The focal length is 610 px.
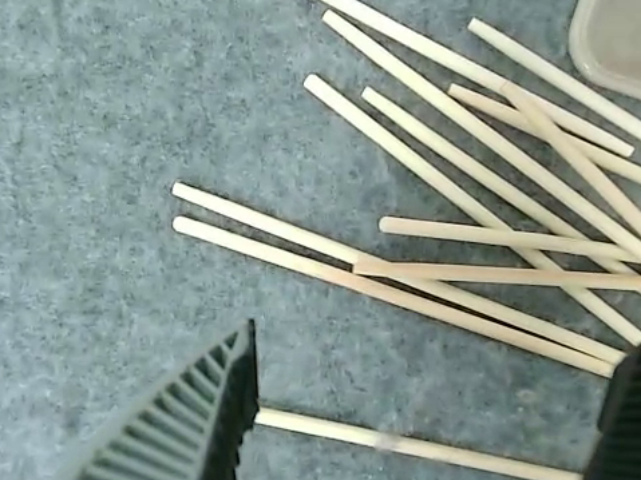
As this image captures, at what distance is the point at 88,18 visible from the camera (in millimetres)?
193

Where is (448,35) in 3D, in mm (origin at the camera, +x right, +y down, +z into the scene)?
(42, -67, 202)

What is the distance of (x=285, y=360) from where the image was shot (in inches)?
8.04

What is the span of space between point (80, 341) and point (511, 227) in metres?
0.15

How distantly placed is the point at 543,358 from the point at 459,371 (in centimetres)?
3.0

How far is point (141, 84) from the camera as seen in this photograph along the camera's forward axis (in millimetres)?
195

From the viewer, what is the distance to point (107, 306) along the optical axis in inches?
7.85

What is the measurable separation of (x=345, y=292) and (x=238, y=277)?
36 mm

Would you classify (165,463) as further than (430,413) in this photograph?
No

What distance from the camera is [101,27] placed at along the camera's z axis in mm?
193

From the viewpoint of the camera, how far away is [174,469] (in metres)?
0.09

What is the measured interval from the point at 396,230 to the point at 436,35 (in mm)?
65

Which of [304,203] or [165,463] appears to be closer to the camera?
[165,463]

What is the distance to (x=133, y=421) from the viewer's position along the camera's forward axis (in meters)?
0.10

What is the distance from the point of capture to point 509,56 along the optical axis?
20.3 centimetres

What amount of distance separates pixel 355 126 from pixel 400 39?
0.102 feet

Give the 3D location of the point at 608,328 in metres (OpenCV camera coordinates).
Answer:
(0.100, 0.031, 0.212)

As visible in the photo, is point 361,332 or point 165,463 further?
point 361,332

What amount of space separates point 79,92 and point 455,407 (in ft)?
0.53

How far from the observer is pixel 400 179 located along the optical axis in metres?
0.20

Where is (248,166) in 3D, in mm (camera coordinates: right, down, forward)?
(-24, -24, 199)
